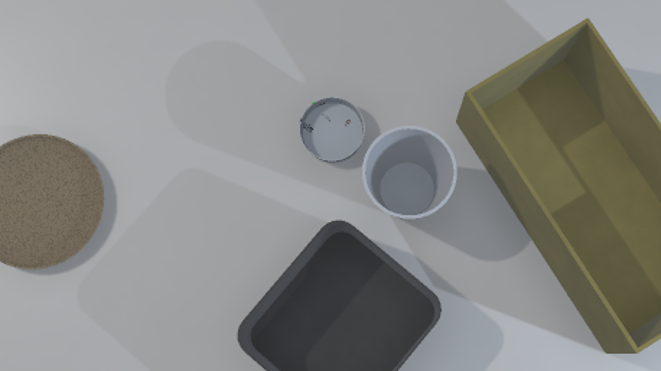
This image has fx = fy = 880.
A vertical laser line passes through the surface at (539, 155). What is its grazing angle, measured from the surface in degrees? ~90 deg.
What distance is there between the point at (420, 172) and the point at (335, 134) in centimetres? ~9.1 centimetres.
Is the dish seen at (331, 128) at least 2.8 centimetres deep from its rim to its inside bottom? No.
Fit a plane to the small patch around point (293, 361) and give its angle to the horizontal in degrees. ~0 deg.
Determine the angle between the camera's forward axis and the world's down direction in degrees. ~11 deg.
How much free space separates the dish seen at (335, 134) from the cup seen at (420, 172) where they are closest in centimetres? ~2.8 centimetres.
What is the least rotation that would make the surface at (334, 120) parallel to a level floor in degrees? ~0 deg.
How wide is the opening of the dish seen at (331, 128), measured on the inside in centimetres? ~6.2 centimetres.
